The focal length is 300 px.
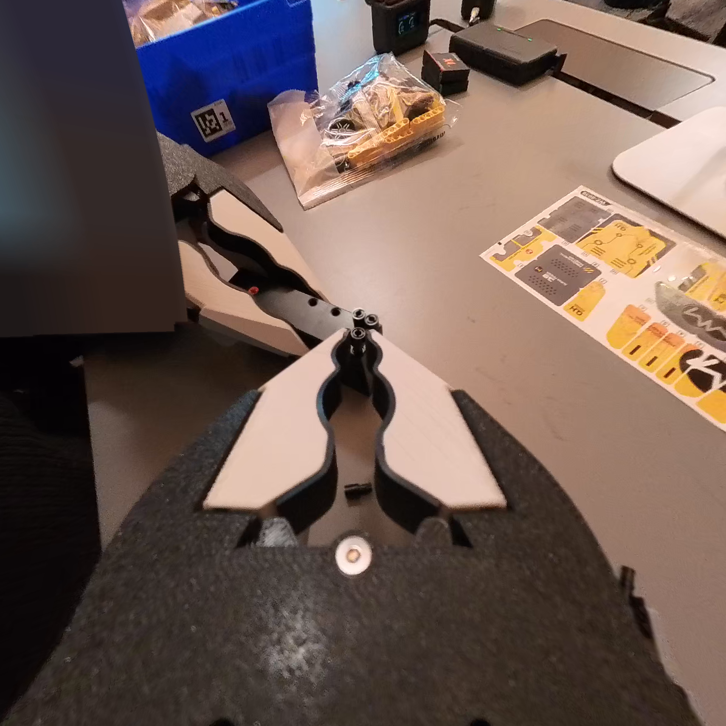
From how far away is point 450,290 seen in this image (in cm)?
24.3

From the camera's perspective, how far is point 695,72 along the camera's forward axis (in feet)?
1.12

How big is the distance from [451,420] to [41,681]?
0.09 metres

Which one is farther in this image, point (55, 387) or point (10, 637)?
point (55, 387)

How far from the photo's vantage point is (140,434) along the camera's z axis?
8.39 inches

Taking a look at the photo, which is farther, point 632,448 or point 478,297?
point 478,297

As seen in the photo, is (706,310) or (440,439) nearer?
(440,439)

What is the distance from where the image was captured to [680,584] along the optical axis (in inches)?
5.81

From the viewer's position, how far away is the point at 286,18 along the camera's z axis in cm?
31.0

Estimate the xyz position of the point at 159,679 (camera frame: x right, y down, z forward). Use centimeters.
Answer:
(-2.6, 4.1, 4.0)

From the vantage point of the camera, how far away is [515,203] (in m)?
0.28

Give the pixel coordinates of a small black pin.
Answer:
(358,338)

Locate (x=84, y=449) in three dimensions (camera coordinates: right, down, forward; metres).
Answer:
(-0.200, 0.062, 0.219)

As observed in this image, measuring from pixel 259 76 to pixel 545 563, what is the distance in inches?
18.61

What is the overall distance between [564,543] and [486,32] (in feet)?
1.93

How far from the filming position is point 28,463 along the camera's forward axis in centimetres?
18.6

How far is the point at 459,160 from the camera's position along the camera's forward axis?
31.6 cm
